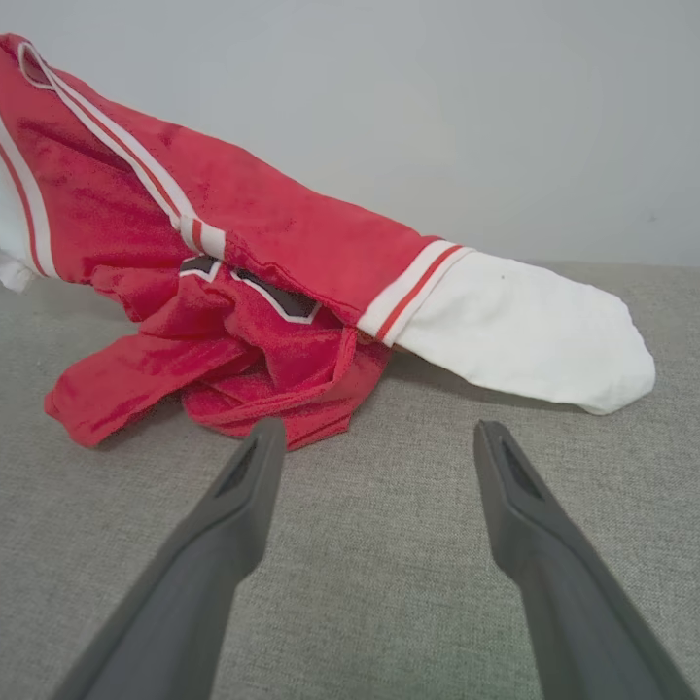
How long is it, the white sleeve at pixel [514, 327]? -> 4.3 inches.
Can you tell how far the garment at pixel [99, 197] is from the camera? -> 10.1 inches.
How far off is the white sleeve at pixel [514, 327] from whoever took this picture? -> 9.0 inches.
